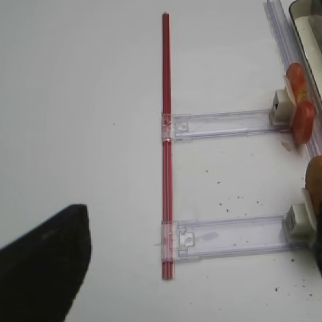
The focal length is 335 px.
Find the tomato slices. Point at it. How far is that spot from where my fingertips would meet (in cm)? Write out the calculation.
Where the fingertips would meet: pixel (204, 226), depth ≈ 12.1 cm
Tomato slices: pixel (300, 104), depth ≈ 35.1 cm
Forward = object depth − fingertip depth = 35.1 − 12.1 = 23.0 cm
Right of the fingertips ≈ 10.2 cm
Down from the fingertips ≈ -7.4 cm
Straight-line distance = √(forward² + right² + down²) = √(23.0² + 10.2² + (-7.4)²) = 26.2 cm
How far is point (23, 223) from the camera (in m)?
0.350
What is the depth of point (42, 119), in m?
0.424
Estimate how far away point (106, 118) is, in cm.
42.0
